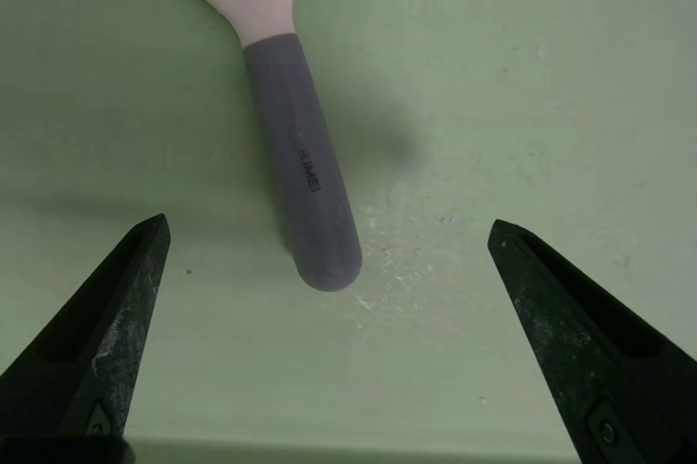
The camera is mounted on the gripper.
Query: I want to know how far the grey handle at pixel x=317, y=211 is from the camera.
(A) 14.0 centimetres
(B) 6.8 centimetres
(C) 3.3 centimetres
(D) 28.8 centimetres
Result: A
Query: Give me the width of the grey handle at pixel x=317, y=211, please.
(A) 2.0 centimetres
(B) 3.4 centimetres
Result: A
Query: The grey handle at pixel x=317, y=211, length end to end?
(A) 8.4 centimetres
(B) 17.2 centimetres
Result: A
